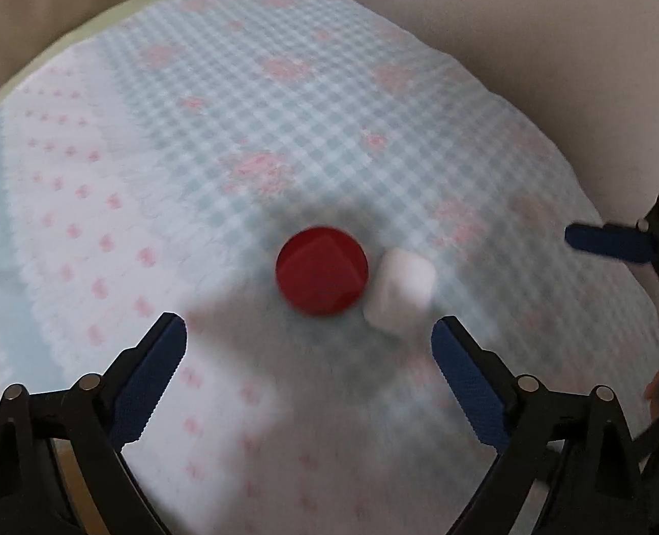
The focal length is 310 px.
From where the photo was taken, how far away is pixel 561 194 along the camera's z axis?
0.256 meters

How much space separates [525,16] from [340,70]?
341 mm

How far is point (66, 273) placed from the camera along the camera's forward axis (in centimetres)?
19.3

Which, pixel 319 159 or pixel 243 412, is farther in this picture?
pixel 319 159

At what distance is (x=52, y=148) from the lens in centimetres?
22.1

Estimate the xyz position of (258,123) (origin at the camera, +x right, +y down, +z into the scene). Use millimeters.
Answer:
(-61, -124, 246)

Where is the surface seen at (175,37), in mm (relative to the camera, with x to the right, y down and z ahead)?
(-191, -284, 278)

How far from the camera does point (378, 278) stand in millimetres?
211

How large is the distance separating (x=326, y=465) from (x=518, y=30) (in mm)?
593

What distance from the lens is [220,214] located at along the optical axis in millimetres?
220

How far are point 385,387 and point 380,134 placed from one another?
203mm

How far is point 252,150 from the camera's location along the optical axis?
238mm

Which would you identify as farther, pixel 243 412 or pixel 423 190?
pixel 423 190

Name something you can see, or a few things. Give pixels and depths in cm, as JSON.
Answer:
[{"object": "white rounded case", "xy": [400, 294], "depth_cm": 20.6}, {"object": "small red-lidded jar", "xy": [322, 270], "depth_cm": 18.5}, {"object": "blue-and-pink checked cloth", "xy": [219, 88], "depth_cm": 25.6}]

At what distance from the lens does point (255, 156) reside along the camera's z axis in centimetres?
23.7

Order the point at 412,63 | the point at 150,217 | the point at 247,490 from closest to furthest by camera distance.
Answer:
the point at 247,490 < the point at 150,217 < the point at 412,63

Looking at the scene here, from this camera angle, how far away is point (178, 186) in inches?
8.80

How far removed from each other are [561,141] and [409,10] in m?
0.370
